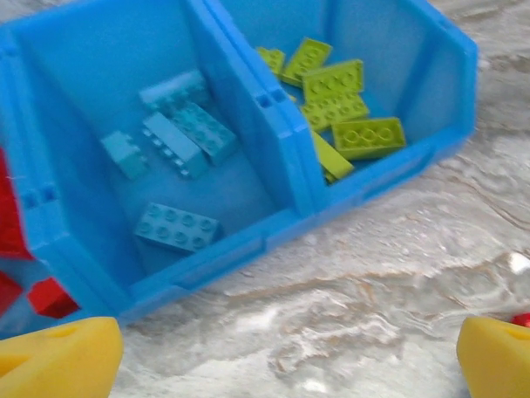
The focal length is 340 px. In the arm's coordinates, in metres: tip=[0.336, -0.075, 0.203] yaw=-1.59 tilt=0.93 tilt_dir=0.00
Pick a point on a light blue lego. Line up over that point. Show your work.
Light blue lego: at (175, 146)
Where the gripper would land: (294, 368)
Offset right in the image ≈ -0.105 m
Offset up in the image ≈ 0.180 m
Image right, in the arm's axes = (cos(yaw), sin(yaw)) = (cos(-1.59), sin(-1.59)) = (-0.019, -1.000)
Image up, in the arm's axes = (-sin(yaw), cos(yaw)) = (1.000, -0.019)
Move = offset right * image right + offset up * image up = -0.105 * (-0.019, -1.000) + 0.180 * (1.000, -0.019) = (0.182, 0.102) m
Target = tip + move = (0.336, -0.075) + (0.182, 0.102) = (0.518, 0.027) m
Length of the move = sqrt(0.182^2 + 0.102^2) = 0.209 m
Lined up before the move (within 0.02 m)? 0.209 >= 0.02, so no
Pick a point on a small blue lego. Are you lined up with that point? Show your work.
Small blue lego: at (212, 137)
Where the gripper would land: (294, 368)
Offset right in the image ≈ -0.075 m
Offset up in the image ≈ 0.196 m
Image right, in the arm's axes = (cos(yaw), sin(yaw)) = (cos(-1.59), sin(-1.59)) = (-0.019, -1.000)
Image up, in the arm's axes = (-sin(yaw), cos(yaw)) = (1.000, -0.019)
Move = offset right * image right + offset up * image up = -0.075 * (-0.019, -1.000) + 0.196 * (1.000, -0.019) = (0.197, 0.071) m
Target = tip + move = (0.336, -0.075) + (0.197, 0.071) = (0.533, -0.004) m
Length of the move = sqrt(0.197^2 + 0.071^2) = 0.209 m
Lined up (within 0.02 m)? 0.209 >= 0.02, so no
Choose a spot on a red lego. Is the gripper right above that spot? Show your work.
Red lego: at (47, 297)
Where the gripper would land: (294, 368)
Offset right in the image ≈ -0.182 m
Offset up in the image ≈ 0.045 m
Image right, in the arm's axes = (cos(yaw), sin(yaw)) = (cos(-1.59), sin(-1.59)) = (-0.019, -1.000)
Image up, in the arm's axes = (-sin(yaw), cos(yaw)) = (1.000, -0.019)
Move = offset right * image right + offset up * image up = -0.182 * (-0.019, -1.000) + 0.045 * (1.000, -0.019) = (0.048, 0.181) m
Target = tip + move = (0.336, -0.075) + (0.048, 0.181) = (0.384, 0.106) m
Length of the move = sqrt(0.048^2 + 0.181^2) = 0.187 m
Lined up (within 0.02 m)? 0.187 >= 0.02, so no
